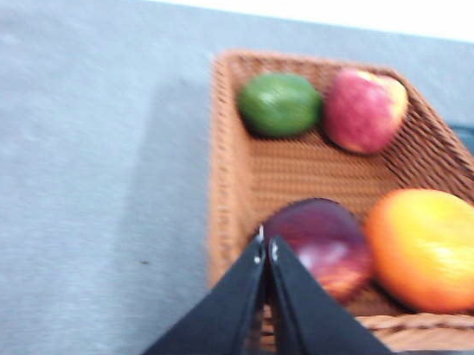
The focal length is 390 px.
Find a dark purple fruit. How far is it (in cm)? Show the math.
Pixel: (322, 246)
Edges: (287, 205), (368, 279)
Size in the image = sqrt((368 - 287)^2 + (279 - 205)^2) = 110 px
Real size: about 5.7 cm
Depth = focal length * real size / size in the image = 390 * 5.7 / 110 = 20.2 cm
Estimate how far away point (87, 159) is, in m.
0.325
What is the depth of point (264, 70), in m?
0.397
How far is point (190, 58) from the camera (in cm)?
51.4
